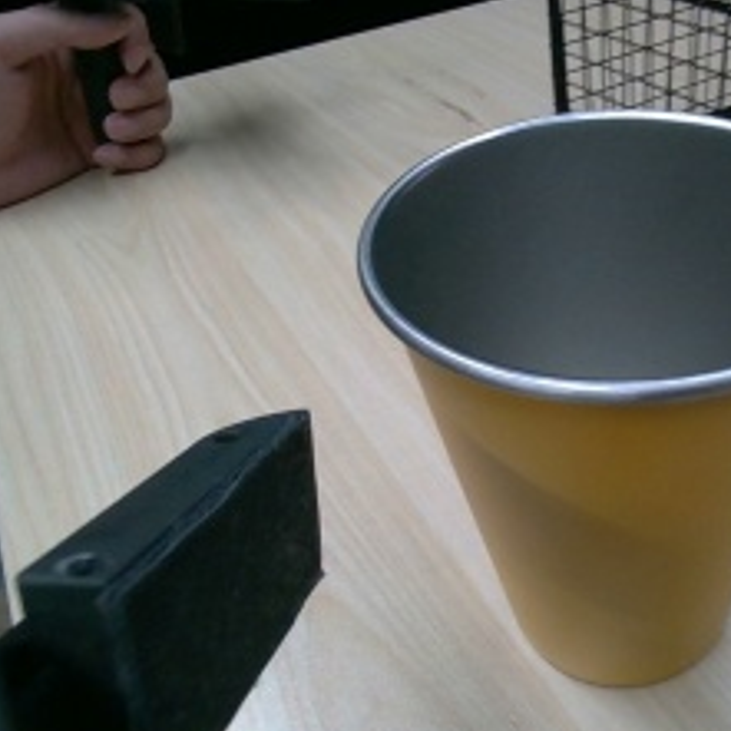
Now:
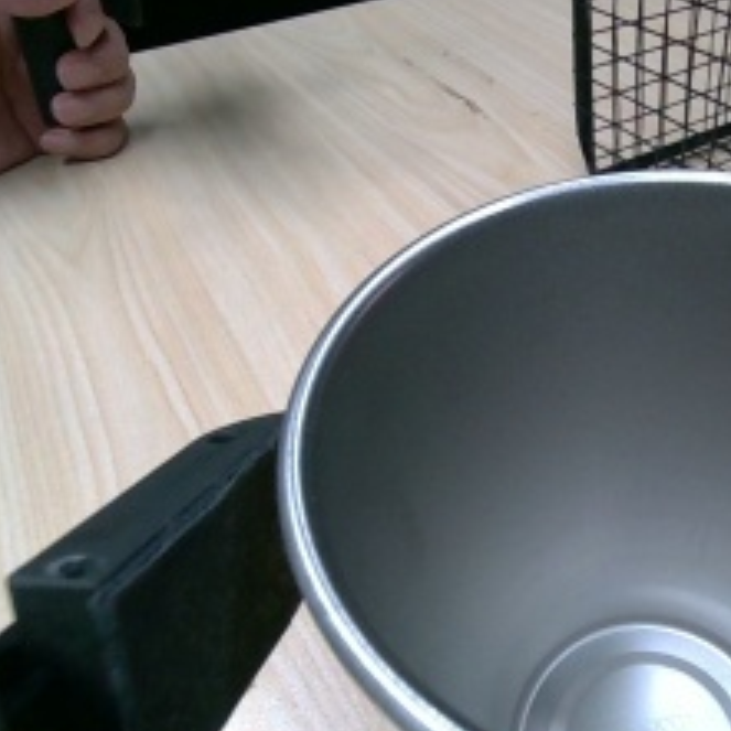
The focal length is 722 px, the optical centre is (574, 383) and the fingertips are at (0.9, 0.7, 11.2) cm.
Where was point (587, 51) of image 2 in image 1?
[562, 58]
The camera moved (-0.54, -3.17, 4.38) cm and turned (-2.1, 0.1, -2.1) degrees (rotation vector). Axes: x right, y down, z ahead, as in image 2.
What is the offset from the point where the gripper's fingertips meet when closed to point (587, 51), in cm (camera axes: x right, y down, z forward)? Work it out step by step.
Same point in image 1: (562, 58)
Lens distortion: small
With the camera's turn undone = (562, 58) rotated by (2.1, -0.1, 2.1) degrees = (573, 25)
Disparity in y = 25 − 51 = -26 px
Pixels from centre = 25 − 383 = -358 px
Depth = (focal length × move down − pixels from centre × move ahead) ÷ disparity = (722 × (-3.17) − (-358) × 4.38) ÷ (-26) = (-2288.74 − (-1568.04)) ÷ (-26) = -720.7 ÷ (-26) = 27.7 cm
Right of the camera = (x − centre x) × depth ÷ focal length = (587 − 574) × 27.7 ÷ 722 = 0.5 cm
Down from the camera = (y − centre y) × depth ÷ focal length = (51 − 383) × 27.7 ÷ 722 = -12.7 cm
From the fingertips = (right, down, depth) − fingertips = (0.5, -12.7, 27.7) − (0.9, 0.7, 11.2) = (-0.4, -13.4, 16.5) cm
If I closed now, would that point be between the fingertips? no
